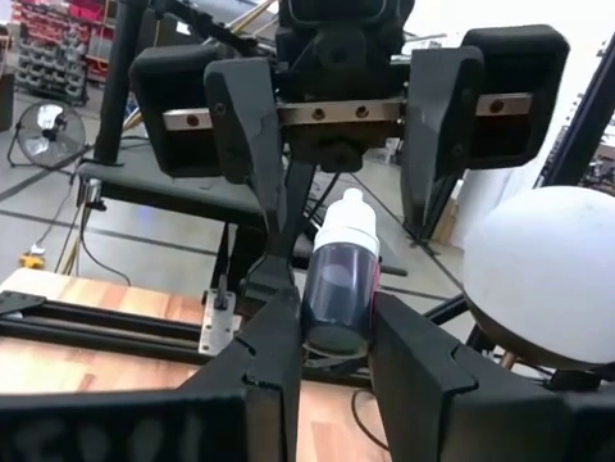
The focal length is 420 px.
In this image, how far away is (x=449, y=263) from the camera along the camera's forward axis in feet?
12.813

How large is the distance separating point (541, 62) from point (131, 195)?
0.842 metres

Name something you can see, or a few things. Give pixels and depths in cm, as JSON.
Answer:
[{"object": "tiny food coloring bottle", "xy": [338, 275], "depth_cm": 9.8}]

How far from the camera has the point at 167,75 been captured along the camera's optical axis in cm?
18.3

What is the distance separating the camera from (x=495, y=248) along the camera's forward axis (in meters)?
0.460

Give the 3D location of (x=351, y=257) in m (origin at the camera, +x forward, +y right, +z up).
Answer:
(0.102, 0.011, -0.006)

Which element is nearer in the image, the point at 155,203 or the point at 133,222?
the point at 155,203

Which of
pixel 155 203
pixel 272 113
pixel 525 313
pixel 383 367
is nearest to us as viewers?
pixel 383 367

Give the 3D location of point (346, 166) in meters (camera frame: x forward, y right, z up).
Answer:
(0.221, 0.021, 0.034)

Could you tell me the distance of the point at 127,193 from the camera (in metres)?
0.869

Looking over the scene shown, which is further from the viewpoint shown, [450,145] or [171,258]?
[171,258]

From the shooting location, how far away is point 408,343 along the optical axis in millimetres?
78

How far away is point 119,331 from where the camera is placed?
624 millimetres

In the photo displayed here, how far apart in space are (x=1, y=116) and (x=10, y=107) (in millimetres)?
150

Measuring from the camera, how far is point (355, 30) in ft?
0.610

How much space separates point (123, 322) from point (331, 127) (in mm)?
559

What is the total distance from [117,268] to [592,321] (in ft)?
7.752

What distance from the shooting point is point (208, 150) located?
0.211 metres
